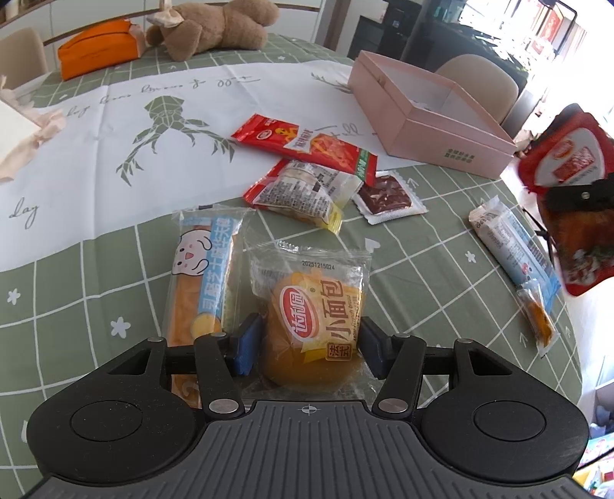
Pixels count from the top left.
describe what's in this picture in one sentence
a black gripper reaches over a table with a green checked cloth, holding a wrapped snack, with more packaged snacks, a pink box and a brown plush toy around it.
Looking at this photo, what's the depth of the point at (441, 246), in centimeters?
24.2 centimetres
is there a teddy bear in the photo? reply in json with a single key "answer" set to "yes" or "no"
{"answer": "yes"}
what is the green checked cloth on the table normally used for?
covering and protecting a table
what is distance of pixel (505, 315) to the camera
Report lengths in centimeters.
21.5 centimetres
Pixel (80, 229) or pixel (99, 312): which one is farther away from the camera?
pixel (80, 229)
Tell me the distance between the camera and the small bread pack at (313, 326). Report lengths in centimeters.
12.5 centimetres
